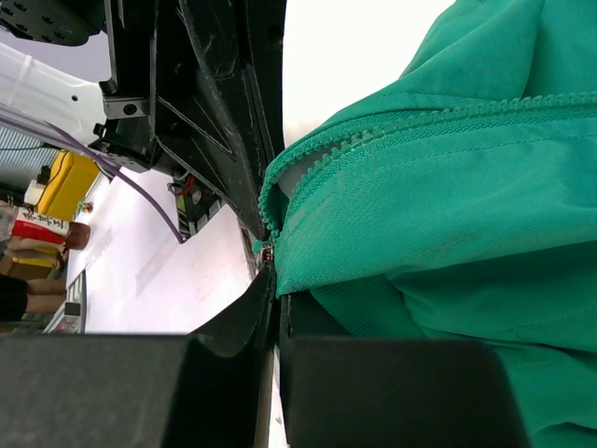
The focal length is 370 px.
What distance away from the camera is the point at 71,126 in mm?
424

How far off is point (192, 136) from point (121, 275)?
1.881ft

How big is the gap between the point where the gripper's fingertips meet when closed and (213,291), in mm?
315

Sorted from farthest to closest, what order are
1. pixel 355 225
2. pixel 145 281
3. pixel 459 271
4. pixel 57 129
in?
1. pixel 145 281
2. pixel 57 129
3. pixel 459 271
4. pixel 355 225

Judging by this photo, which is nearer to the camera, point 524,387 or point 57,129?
point 524,387

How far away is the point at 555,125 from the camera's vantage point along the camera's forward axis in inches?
3.98

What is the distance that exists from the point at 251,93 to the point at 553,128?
10.3 cm

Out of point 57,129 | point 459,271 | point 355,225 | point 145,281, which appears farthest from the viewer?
point 145,281

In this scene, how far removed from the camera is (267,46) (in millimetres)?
145

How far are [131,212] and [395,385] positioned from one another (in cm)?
76.3

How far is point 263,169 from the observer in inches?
5.83

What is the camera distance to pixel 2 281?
267.3 centimetres

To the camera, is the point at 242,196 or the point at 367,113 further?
the point at 242,196

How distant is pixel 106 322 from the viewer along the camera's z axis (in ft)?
2.168

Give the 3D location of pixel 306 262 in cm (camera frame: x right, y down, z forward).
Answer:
(0.2, 0.9, 10.4)

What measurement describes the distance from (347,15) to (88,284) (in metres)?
0.737

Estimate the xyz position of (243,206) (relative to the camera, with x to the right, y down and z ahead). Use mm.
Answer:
(-24, -10, 159)

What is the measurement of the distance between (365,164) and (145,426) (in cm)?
9.1

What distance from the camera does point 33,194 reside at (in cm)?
379.5

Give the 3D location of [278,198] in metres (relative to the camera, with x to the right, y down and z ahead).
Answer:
(-0.008, -0.012, 0.144)

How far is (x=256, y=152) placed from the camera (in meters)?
0.148

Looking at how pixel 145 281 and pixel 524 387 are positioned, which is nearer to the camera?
pixel 524 387

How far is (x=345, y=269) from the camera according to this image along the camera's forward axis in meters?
0.100

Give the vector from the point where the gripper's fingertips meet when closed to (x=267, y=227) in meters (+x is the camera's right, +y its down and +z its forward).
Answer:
(-0.007, -0.018, 0.002)

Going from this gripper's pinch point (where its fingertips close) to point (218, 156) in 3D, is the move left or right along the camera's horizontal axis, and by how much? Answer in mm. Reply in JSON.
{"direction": "left", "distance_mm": 30}

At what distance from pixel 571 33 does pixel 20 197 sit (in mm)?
5094

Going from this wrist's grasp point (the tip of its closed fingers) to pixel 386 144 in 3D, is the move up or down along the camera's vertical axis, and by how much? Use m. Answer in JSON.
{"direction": "up", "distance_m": 0.042}
